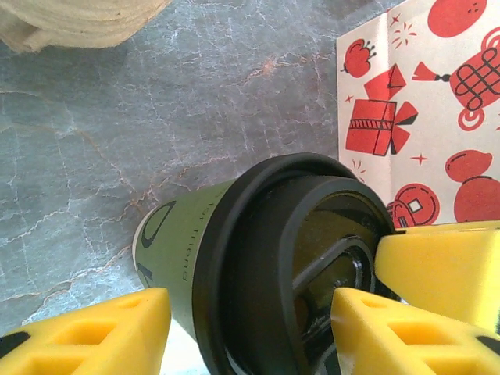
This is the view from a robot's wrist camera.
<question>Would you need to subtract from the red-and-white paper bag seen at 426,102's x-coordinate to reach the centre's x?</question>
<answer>yes</answer>
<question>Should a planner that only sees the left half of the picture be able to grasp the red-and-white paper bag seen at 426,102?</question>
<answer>no</answer>
